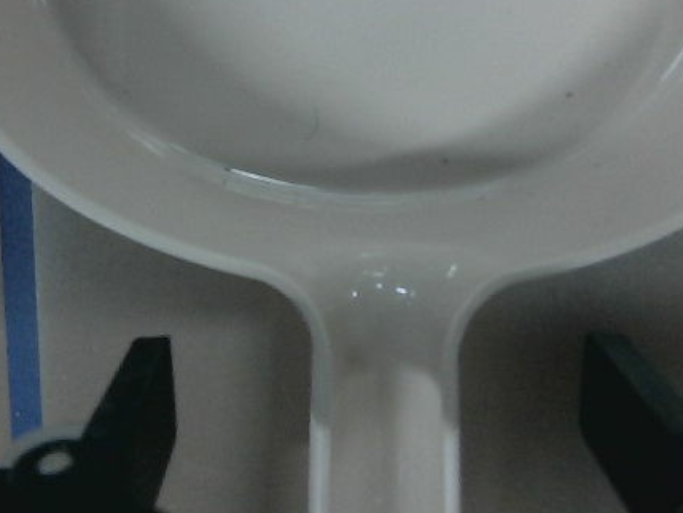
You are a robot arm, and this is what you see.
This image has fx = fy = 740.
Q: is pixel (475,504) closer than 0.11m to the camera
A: Nope
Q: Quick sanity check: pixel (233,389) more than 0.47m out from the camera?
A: Nope
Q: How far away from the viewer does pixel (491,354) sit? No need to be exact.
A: 0.21m
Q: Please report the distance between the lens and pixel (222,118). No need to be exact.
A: 0.19m
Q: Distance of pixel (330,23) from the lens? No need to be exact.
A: 0.19m
